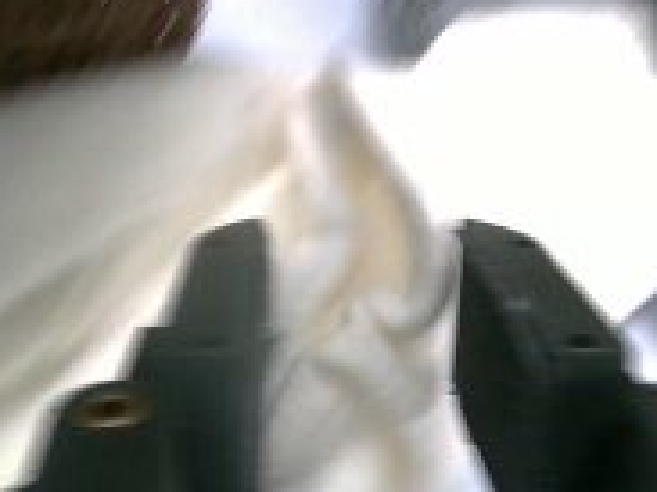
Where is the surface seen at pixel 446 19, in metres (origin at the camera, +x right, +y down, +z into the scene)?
(0.030, -0.058, 0.199)

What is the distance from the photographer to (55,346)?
0.322 ft

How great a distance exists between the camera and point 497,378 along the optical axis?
0.264 feet

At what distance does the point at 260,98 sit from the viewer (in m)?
0.113

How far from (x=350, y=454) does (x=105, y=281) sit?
0.041 metres

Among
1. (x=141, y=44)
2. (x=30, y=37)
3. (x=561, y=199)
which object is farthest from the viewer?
(x=561, y=199)

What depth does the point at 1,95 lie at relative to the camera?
0.095m

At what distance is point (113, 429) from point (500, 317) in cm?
4.0

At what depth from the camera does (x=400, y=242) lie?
0.109 m

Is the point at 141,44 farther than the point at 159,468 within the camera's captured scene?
Yes

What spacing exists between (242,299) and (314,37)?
11.7 cm

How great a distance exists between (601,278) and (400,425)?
0.076 metres

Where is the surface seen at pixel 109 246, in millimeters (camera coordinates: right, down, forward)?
(-29, 0, 101)

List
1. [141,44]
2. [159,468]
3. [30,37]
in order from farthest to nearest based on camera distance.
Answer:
1. [141,44]
2. [30,37]
3. [159,468]

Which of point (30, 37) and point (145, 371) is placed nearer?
point (145, 371)

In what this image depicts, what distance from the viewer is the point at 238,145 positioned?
112mm

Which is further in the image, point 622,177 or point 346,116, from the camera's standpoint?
point 622,177

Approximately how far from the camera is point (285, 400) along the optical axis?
0.342 ft

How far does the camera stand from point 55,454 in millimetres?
61

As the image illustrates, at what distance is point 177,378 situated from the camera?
69 mm

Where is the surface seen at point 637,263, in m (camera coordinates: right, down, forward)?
(0.067, 0.004, 0.173)

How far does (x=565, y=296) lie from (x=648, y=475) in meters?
0.021

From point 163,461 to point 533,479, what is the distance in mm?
33
